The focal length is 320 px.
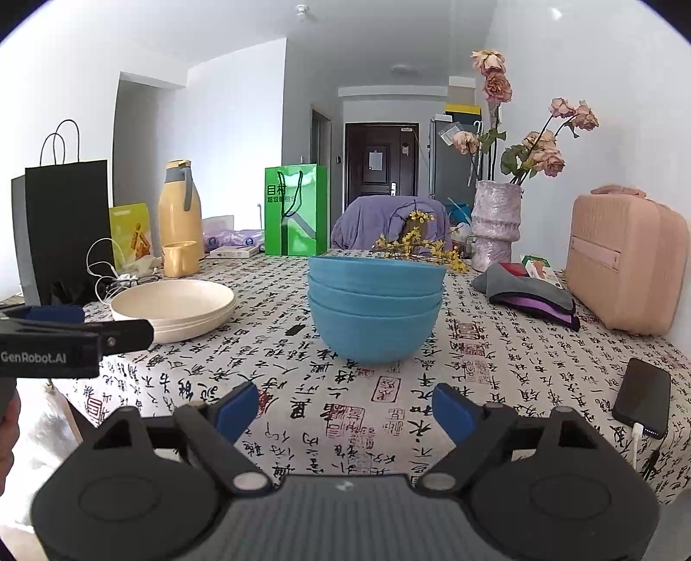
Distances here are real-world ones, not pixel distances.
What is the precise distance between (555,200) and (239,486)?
4.787ft

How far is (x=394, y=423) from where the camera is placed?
259mm

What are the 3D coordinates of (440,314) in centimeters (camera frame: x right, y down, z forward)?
(15.0, 0.4, 50.0)

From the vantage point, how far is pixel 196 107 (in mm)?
2903

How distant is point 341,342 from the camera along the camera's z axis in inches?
12.72

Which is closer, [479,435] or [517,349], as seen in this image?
[479,435]

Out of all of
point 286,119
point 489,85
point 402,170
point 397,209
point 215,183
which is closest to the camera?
point 489,85

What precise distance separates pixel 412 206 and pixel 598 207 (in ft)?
3.516

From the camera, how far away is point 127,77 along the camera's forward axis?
2.102 meters

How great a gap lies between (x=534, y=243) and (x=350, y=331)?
1459 mm

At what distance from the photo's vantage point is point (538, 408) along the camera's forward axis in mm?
263

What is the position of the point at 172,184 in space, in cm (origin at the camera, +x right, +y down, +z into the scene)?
(-51.2, -37.6, 79.2)

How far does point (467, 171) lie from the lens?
297.1cm

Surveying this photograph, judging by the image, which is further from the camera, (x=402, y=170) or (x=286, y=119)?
(x=402, y=170)

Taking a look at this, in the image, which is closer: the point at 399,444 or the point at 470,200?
the point at 399,444

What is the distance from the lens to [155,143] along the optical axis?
317.1cm

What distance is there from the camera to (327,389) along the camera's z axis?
0.309 meters

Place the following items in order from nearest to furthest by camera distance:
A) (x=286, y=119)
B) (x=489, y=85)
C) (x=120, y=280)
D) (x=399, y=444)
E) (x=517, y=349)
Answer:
(x=399, y=444), (x=517, y=349), (x=489, y=85), (x=120, y=280), (x=286, y=119)

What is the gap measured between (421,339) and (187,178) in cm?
80.1

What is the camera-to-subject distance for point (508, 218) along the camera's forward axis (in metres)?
0.714

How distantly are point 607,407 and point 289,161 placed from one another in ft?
11.364

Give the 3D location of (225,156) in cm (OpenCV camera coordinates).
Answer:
(-132.8, -170.5, 304.5)

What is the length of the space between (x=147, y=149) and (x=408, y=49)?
3.461 metres
